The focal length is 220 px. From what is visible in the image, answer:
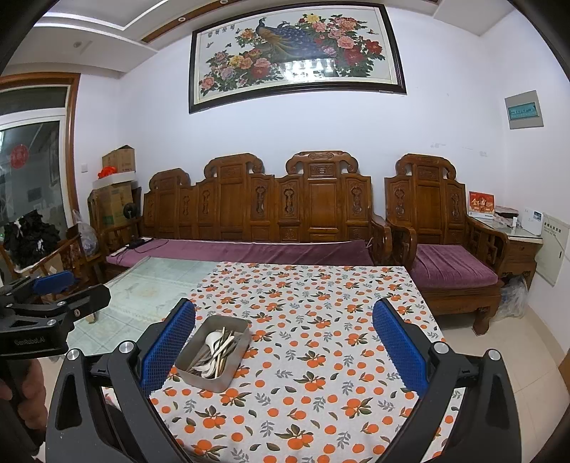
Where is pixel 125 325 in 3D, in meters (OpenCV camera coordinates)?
(-0.532, 0.286, 0.557)

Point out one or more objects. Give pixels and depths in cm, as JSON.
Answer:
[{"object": "tray", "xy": [221, 382], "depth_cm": 36.3}]

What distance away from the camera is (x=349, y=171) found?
1.459 m

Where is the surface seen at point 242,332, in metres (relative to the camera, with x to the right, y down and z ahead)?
(-0.112, 0.247, 0.549)

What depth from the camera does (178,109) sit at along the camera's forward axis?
1.615m

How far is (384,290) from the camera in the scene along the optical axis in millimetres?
704

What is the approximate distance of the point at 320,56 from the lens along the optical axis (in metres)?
1.227

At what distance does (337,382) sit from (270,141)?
62.40 inches

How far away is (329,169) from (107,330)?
1.568 meters

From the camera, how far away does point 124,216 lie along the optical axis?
1.738 meters

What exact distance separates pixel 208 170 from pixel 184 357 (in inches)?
62.65

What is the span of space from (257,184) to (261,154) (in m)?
0.239

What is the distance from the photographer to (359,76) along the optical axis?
122.3 centimetres

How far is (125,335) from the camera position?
0.512 meters

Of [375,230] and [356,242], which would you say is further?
[356,242]

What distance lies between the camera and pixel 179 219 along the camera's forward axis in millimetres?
1818

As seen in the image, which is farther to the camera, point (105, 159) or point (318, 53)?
point (105, 159)
